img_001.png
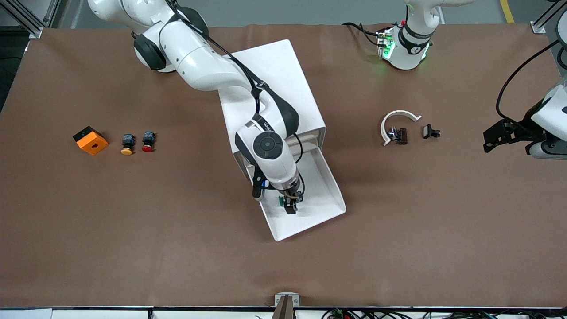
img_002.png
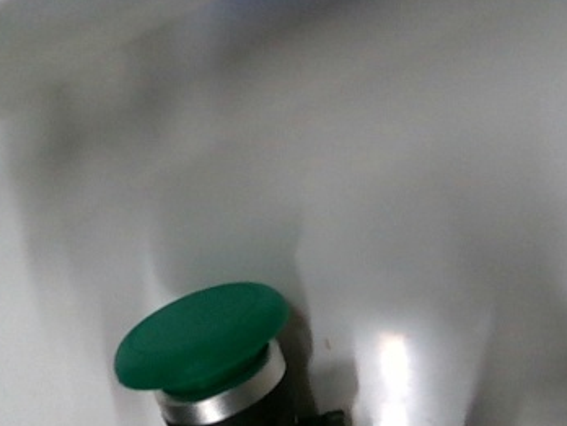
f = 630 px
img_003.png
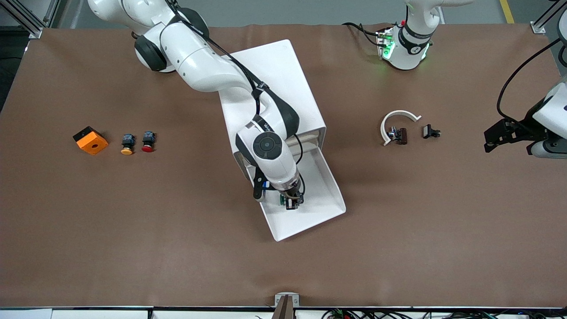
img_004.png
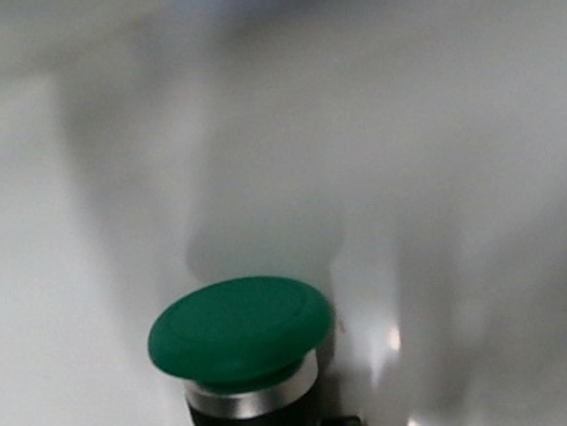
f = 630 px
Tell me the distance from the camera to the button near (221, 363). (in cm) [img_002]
Depth: 12.2 centimeters.

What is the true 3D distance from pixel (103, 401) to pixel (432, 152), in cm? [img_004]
Roughly 10.8 centimeters in a straight line.

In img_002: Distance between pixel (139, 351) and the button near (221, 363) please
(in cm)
My estimate is 1.9 centimeters.

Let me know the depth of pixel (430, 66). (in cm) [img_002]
It's roughly 13.3 centimeters from the lens.

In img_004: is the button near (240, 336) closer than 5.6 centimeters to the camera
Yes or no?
no

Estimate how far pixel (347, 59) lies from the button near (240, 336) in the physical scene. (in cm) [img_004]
Estimated: 6.1 centimeters.

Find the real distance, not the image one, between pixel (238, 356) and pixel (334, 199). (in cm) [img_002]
They're about 4.2 centimeters apart.

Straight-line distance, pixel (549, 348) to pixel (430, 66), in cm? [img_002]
It comes to 7.0 centimeters.

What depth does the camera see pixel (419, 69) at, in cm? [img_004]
13.1 centimeters, roughly.

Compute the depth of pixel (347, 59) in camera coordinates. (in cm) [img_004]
About 13.3 centimeters.

